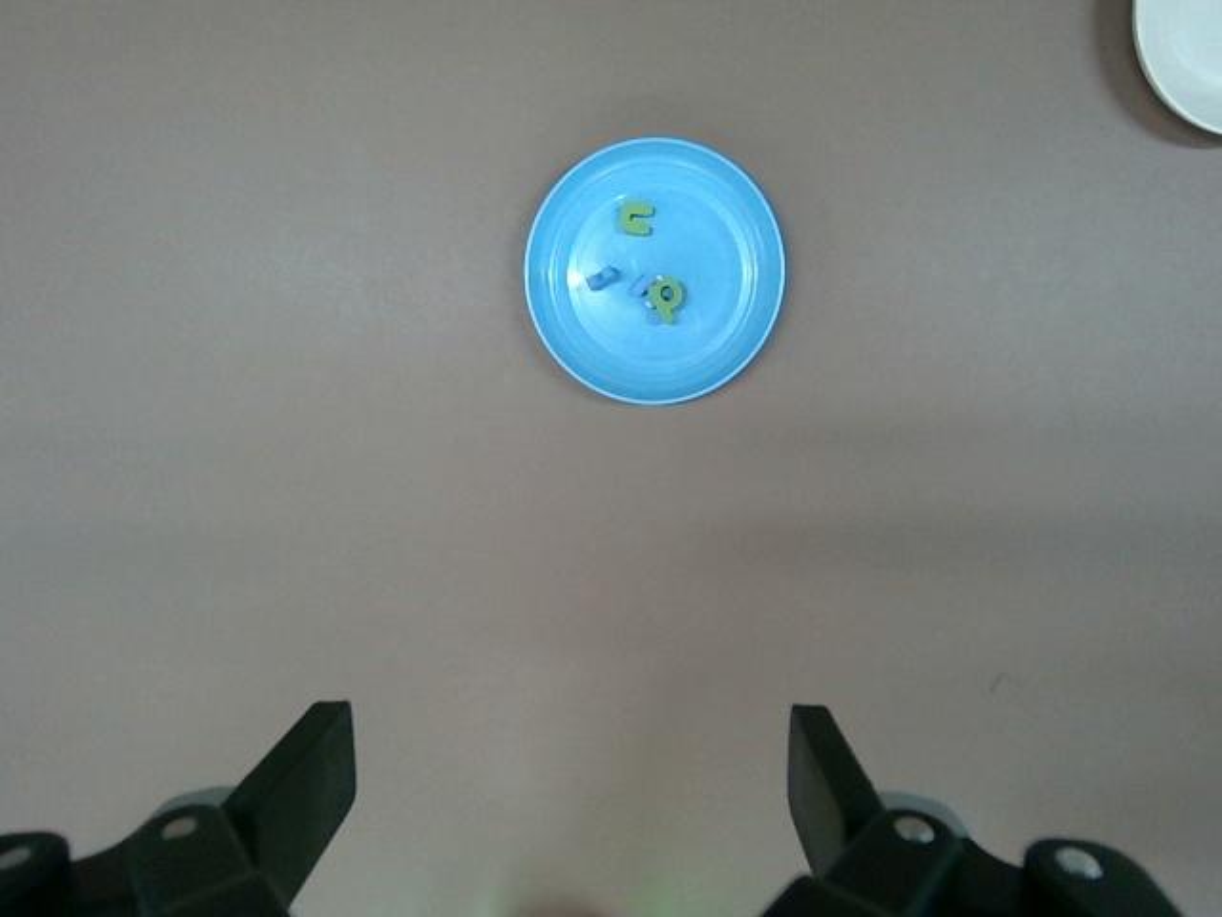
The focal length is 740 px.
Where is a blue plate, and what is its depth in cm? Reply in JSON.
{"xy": [659, 329], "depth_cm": 59.1}
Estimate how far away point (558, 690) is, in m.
0.65
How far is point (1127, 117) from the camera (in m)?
0.56
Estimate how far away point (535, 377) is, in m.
0.61
